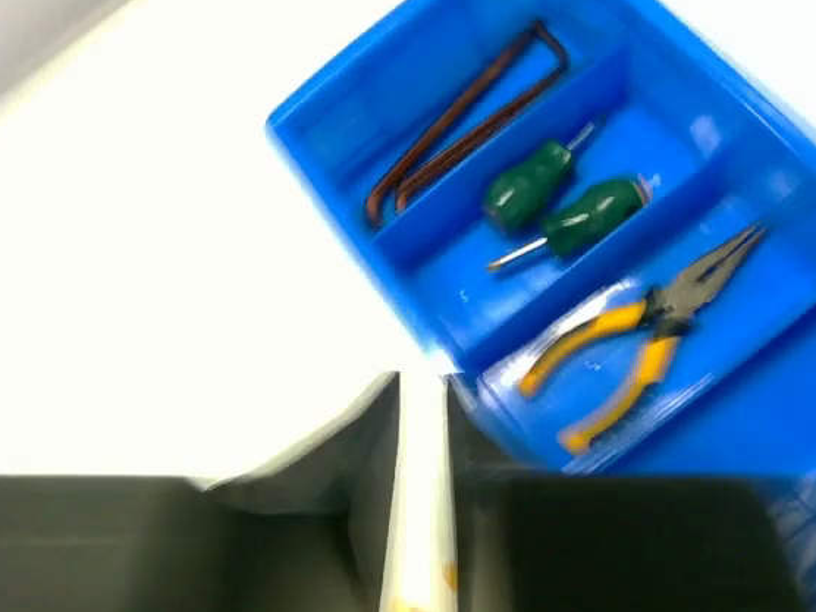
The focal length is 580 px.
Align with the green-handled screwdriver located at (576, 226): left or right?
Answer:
Right.
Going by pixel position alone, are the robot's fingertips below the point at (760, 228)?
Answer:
Yes.
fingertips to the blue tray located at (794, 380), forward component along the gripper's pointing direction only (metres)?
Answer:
~0.083 metres.
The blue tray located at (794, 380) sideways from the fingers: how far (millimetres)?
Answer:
188 millimetres right.
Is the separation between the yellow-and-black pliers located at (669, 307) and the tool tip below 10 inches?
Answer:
Yes.
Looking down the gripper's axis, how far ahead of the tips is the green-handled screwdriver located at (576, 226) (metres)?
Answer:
~0.155 metres.
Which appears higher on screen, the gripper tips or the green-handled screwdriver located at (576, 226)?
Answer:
The green-handled screwdriver located at (576, 226).
